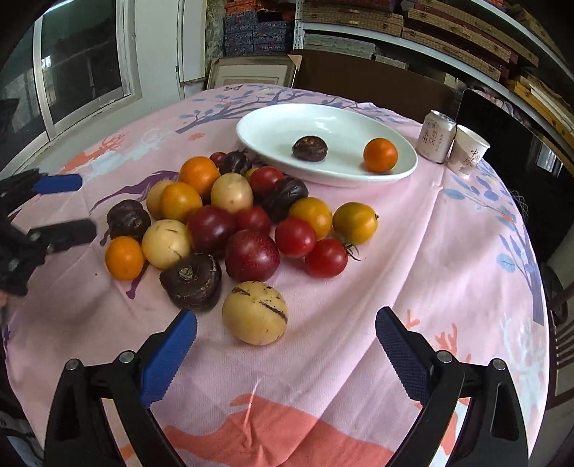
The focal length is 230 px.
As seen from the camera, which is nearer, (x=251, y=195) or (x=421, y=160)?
(x=251, y=195)

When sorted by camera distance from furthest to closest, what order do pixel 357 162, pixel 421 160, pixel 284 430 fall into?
pixel 421 160 → pixel 357 162 → pixel 284 430

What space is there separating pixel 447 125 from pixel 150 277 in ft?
1.542

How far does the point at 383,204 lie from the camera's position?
23.5 centimetres

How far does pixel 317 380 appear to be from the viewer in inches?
4.48

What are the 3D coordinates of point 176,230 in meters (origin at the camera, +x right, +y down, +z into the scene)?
(-0.085, -0.003, 0.159)

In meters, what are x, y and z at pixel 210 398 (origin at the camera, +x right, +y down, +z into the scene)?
(-0.046, 0.097, 0.102)

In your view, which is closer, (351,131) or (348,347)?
(348,347)

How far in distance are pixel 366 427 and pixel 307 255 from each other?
0.126 meters

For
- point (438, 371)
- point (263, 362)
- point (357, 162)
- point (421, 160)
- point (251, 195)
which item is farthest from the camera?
point (421, 160)

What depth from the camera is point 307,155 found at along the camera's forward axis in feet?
0.856

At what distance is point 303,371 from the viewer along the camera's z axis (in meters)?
0.118

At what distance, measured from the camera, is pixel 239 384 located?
0.362ft

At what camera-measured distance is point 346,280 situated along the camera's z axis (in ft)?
0.546

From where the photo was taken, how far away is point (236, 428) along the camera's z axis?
90 mm

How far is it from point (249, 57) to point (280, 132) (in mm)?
1209

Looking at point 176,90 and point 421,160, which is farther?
point 176,90

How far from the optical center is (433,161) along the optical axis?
0.340 m

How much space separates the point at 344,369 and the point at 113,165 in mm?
417

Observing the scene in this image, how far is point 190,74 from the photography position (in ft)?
3.780

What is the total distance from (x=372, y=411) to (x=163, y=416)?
131 mm

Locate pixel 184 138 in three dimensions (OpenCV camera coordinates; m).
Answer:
(-0.173, -0.163, 0.332)

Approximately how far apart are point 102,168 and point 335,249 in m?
0.392
